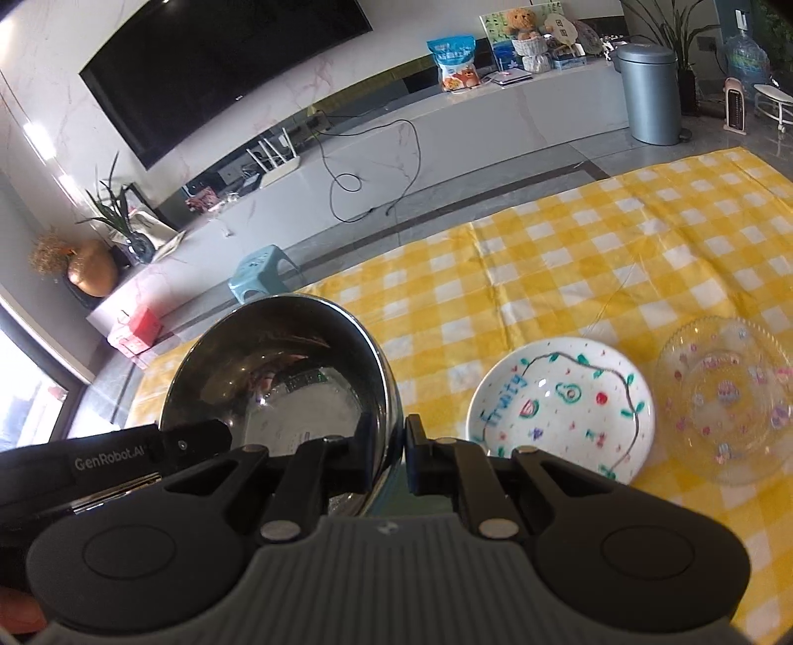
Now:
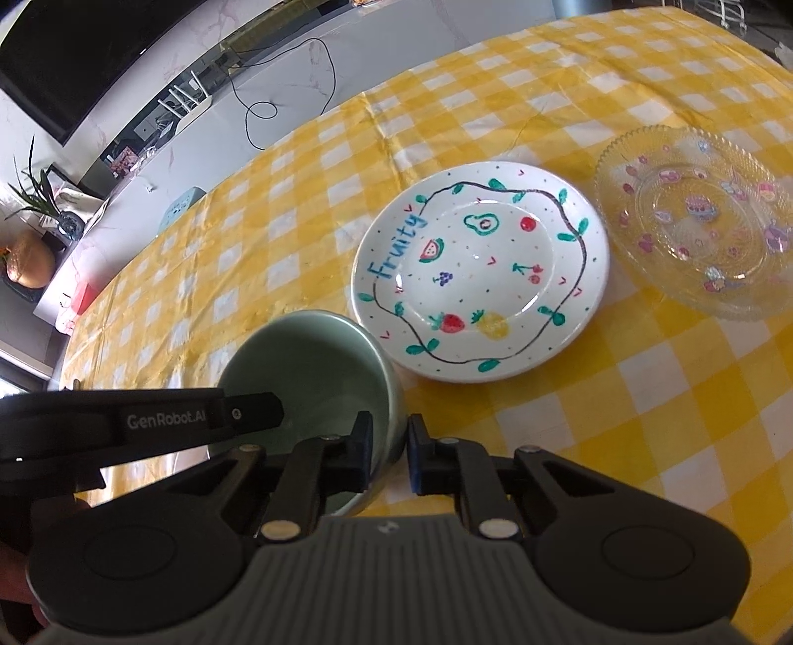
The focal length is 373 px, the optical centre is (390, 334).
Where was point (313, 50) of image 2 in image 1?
[402, 132]
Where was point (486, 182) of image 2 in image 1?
[575, 356]
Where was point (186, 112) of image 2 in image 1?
[273, 167]
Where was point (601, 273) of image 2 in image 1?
[645, 447]
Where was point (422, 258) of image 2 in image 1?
[521, 414]
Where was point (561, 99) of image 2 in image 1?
[640, 274]
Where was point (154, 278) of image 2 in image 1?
hidden
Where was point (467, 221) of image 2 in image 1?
[558, 388]
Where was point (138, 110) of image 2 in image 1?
[225, 153]
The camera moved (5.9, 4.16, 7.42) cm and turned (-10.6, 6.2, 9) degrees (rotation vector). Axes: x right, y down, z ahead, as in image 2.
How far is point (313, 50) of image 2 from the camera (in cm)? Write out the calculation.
Match in image 1: (402, 132)
Lens distortion: too large to triangulate
Depth by eye ≈ 104.0 cm
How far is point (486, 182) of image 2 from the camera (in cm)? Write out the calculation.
Match in image 1: (575, 356)
Lens distortion: too large to triangulate
Depth by eye ≈ 22.2 cm
